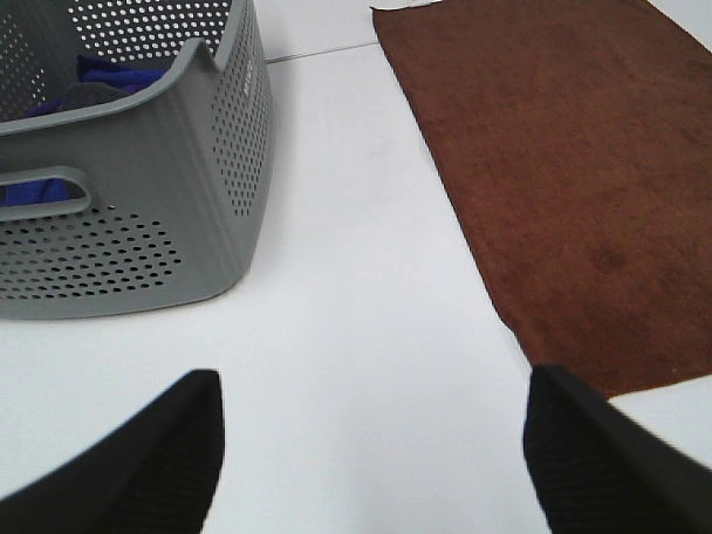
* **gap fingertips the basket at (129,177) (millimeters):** 287
